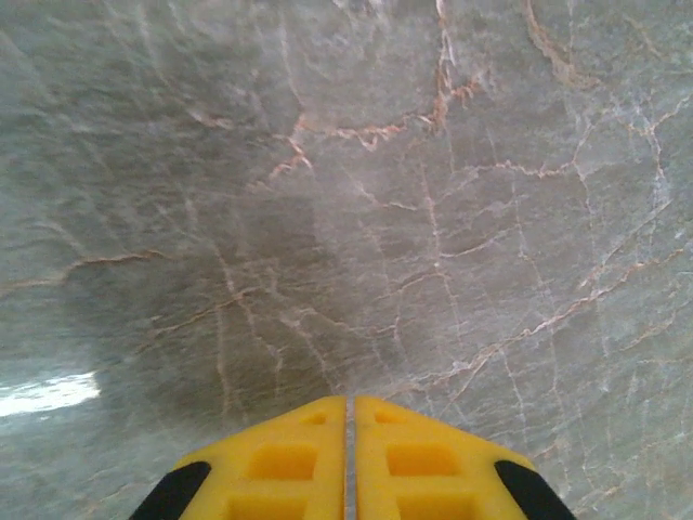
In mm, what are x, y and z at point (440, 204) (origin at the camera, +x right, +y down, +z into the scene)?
(20, -12, 94)

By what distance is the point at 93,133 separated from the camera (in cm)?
6.9

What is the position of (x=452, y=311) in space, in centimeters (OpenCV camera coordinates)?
(2.5, 1.4, 10.5)

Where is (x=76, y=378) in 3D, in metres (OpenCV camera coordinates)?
(-0.053, 0.023, 0.081)

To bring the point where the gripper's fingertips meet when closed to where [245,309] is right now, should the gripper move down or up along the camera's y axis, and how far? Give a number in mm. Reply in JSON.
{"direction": "up", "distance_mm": 24}

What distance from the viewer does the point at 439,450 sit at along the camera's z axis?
7.0 centimetres

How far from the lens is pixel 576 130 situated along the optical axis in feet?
0.33

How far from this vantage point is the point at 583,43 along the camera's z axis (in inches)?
3.69

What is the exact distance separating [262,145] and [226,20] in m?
0.02

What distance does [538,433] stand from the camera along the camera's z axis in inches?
5.18

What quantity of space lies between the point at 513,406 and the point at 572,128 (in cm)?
7.8

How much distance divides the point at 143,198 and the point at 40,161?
16 millimetres

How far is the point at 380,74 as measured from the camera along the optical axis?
8.1 cm

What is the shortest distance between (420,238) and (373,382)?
3.7cm

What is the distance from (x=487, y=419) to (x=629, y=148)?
8.3 cm

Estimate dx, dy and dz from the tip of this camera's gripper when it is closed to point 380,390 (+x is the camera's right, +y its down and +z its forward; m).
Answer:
(0.007, -0.002, 0.012)

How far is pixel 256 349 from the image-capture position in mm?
91

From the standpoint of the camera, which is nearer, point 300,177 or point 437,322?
point 300,177

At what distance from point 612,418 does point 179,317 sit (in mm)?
142

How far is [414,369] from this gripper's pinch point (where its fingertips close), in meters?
0.02

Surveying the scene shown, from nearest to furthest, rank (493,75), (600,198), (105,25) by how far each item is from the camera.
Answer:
(105,25)
(493,75)
(600,198)

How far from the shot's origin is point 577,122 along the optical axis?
10.0cm

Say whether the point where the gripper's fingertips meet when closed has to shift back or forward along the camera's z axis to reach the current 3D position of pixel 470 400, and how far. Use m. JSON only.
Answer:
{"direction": "forward", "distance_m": 0.024}

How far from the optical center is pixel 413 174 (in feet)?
0.30

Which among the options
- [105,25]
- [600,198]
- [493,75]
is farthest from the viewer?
[600,198]

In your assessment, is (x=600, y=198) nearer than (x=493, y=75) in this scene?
No

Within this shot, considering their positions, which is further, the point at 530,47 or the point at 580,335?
the point at 580,335
